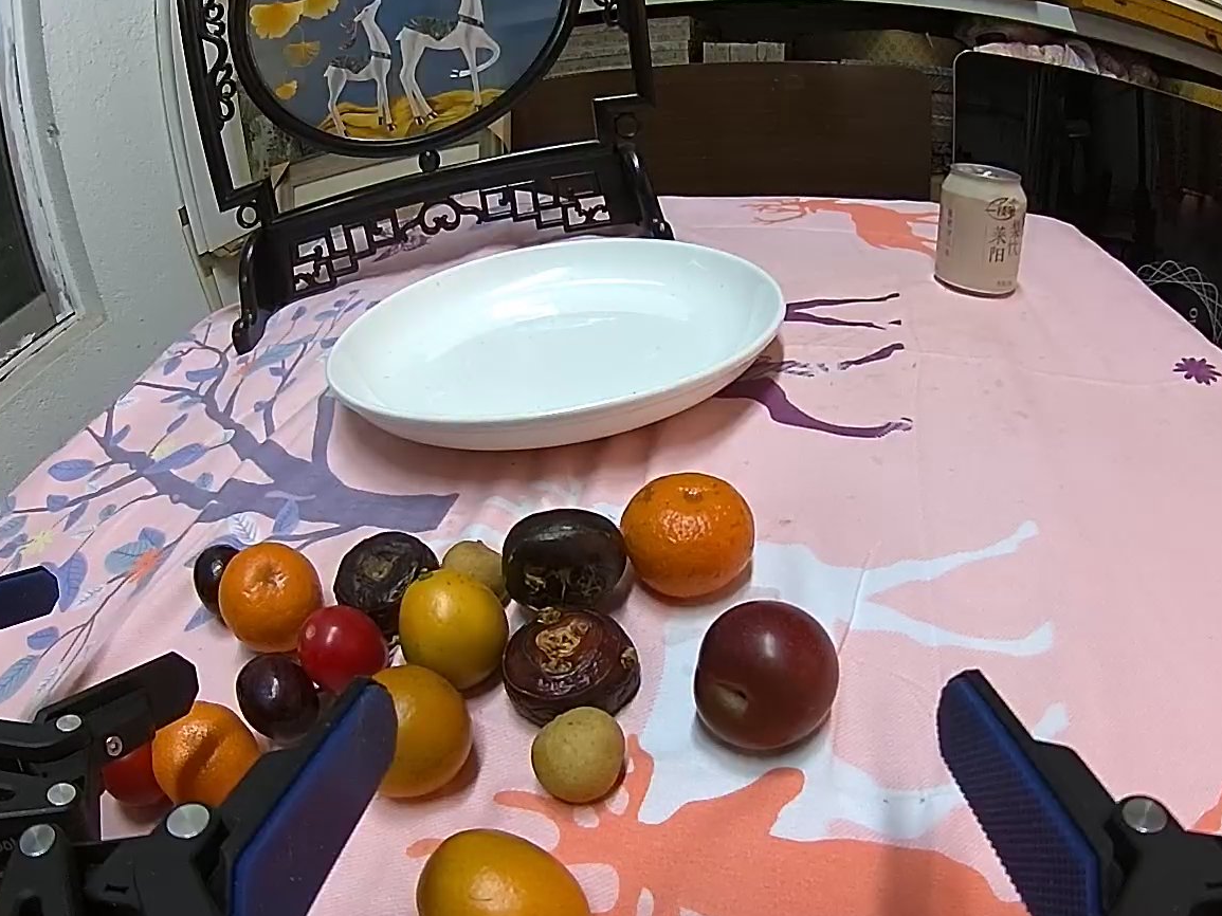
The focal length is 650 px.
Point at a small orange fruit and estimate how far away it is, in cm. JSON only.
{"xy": [688, 531], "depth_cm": 20.5}
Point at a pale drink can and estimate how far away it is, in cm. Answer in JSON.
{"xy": [982, 206], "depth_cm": 37.7}
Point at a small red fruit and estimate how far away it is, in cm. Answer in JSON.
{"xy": [341, 645], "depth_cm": 17.8}
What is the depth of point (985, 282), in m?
0.407
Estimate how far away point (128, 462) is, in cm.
33.6
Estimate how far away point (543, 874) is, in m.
0.122
